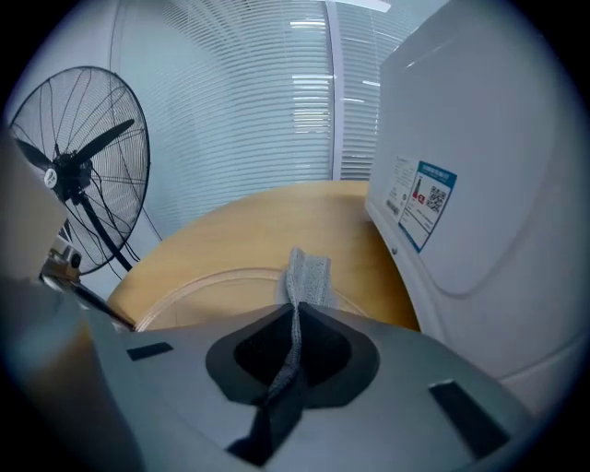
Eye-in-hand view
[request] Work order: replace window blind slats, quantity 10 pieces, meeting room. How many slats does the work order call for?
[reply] 10 pieces
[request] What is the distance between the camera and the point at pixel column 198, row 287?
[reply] Somewhere near 13.6 centimetres.
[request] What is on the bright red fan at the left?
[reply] The fan is black, with a round pale badge at its centre.
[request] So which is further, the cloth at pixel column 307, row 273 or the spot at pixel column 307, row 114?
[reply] The spot at pixel column 307, row 114 is deeper.
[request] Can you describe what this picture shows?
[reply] A wide-angle view from a grey gripper with a strip of grey fabric at its opening, over a wooden table with a black fan, window blinds and a large white object around it.
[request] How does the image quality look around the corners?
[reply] The corners are dark and the view is curved, as with a fisheye lens.
